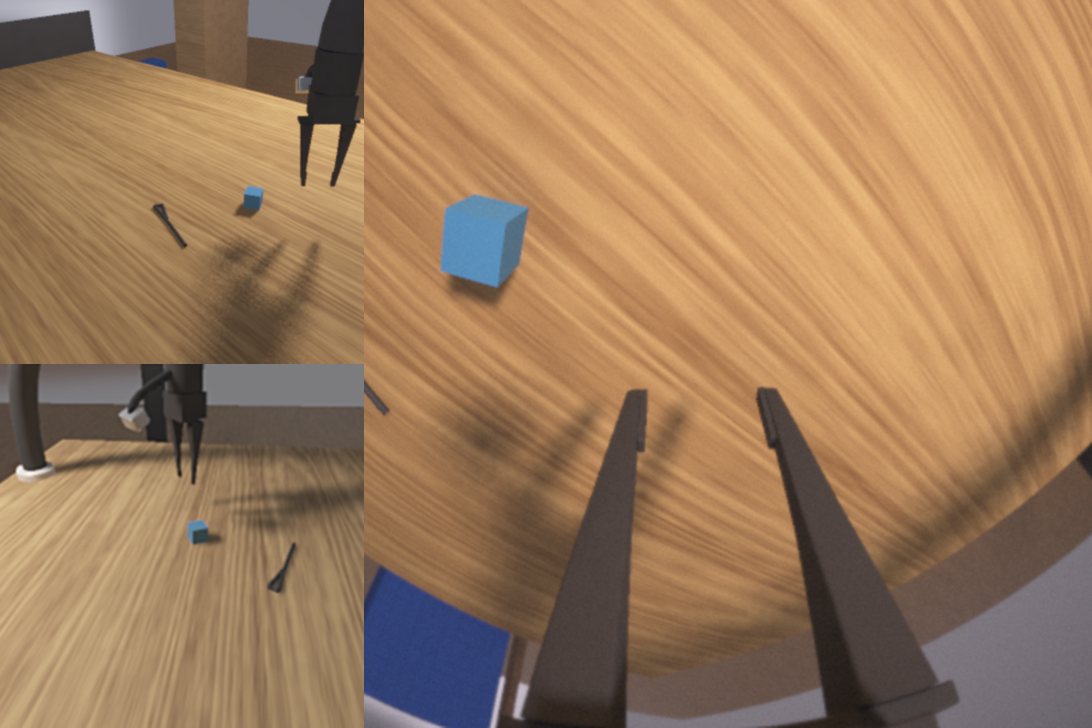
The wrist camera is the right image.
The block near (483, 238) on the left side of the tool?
yes

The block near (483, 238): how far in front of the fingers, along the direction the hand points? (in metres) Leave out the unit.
0.039

